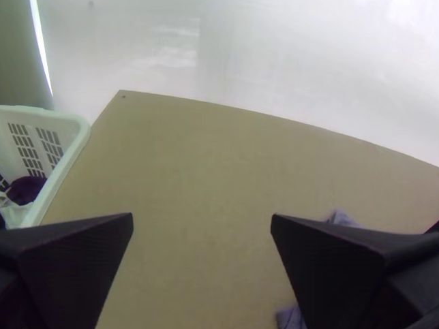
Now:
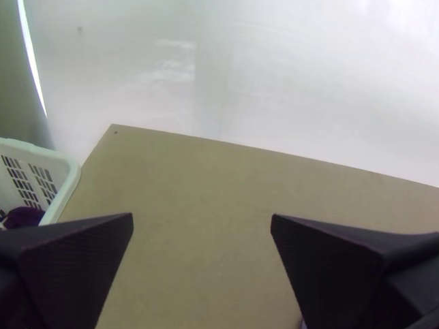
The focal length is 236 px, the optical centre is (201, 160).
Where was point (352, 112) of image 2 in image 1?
[347, 86]
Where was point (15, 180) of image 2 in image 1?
[20, 148]
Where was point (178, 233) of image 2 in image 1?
[185, 183]
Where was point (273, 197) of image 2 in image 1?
[274, 155]
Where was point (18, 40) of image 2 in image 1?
[26, 15]
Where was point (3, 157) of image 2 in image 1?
[9, 125]
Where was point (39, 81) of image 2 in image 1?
[46, 54]
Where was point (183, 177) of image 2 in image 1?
[189, 135]
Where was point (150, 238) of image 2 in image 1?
[158, 187]
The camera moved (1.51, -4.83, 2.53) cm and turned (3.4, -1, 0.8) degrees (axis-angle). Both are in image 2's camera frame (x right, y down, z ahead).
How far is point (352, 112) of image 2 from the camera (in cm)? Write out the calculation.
Match in image 1: (347, 86)
Lens distortion: too large to triangulate
Depth ≈ 46.7 cm
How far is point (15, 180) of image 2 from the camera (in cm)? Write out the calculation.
Match in image 1: (20, 148)
Lens distortion: too large to triangulate
Depth ≈ 48.4 cm
